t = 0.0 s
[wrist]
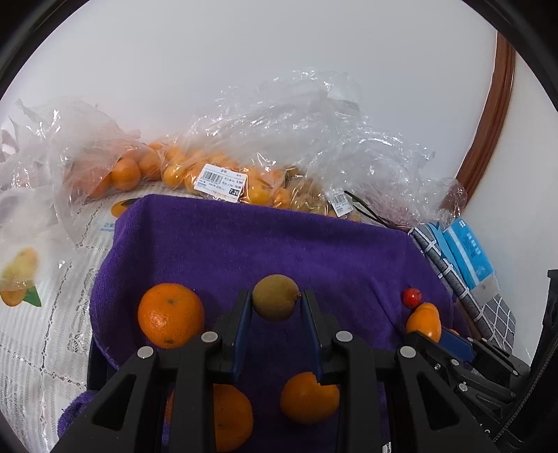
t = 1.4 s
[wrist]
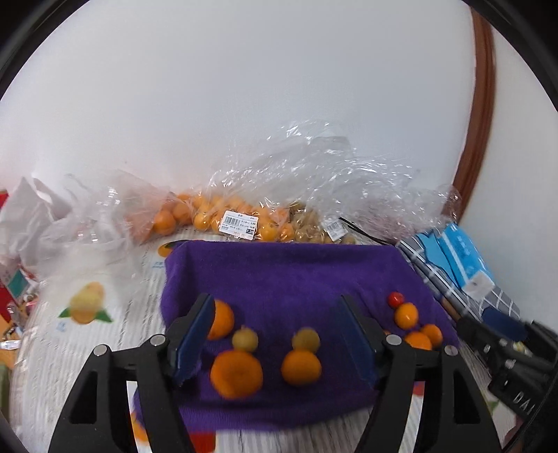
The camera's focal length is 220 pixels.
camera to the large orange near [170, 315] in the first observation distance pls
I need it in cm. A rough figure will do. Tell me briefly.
About 10 cm from the camera.
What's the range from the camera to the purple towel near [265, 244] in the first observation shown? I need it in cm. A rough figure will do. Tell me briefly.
That's 21 cm.
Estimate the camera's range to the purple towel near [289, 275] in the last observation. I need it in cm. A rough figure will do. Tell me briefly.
It's about 29 cm away.
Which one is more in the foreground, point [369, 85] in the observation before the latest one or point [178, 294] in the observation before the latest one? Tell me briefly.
It looks like point [178, 294] in the observation before the latest one is nearer.
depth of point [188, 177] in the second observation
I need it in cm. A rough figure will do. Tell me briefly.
Roughly 36 cm from the viewpoint.
